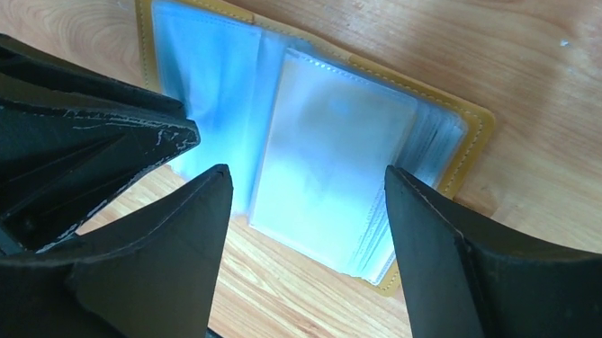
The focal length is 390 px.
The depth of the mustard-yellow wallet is 15.6 cm.
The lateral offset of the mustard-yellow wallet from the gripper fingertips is 0.5 cm right.
